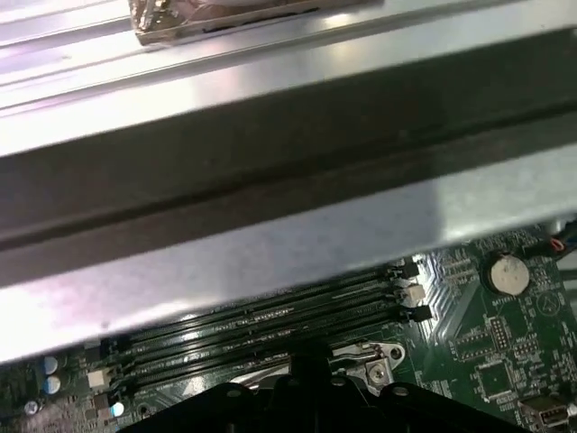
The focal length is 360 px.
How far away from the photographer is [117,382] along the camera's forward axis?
0.16 meters

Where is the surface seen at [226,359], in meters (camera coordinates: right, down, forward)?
(-0.031, 0.069, 0.176)

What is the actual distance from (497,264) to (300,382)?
12.7cm

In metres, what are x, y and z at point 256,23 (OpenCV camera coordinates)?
(-0.020, -0.125, 0.225)

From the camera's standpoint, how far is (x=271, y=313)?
7.05 inches

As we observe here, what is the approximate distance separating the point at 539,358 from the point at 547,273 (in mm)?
44

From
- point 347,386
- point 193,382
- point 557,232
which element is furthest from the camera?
point 557,232

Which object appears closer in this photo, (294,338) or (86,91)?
(294,338)

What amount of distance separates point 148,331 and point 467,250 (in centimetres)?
16.7

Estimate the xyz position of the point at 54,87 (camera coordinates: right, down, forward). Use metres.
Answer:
(-0.139, -0.079, 0.209)

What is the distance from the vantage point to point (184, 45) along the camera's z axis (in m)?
0.22

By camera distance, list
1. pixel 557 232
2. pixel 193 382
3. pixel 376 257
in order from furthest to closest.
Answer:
pixel 557 232 > pixel 193 382 > pixel 376 257

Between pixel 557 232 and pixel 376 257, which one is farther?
pixel 557 232

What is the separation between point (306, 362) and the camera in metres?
0.14

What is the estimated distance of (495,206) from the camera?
0.449ft

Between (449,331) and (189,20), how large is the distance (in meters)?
0.23

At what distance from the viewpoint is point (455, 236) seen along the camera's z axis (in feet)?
0.43

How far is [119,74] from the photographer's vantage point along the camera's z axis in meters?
0.21

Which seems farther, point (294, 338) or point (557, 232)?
point (557, 232)

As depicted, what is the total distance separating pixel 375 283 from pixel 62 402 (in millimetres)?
165

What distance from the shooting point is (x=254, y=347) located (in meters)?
0.18

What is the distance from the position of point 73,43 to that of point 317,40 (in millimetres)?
152

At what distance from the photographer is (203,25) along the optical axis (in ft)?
0.72
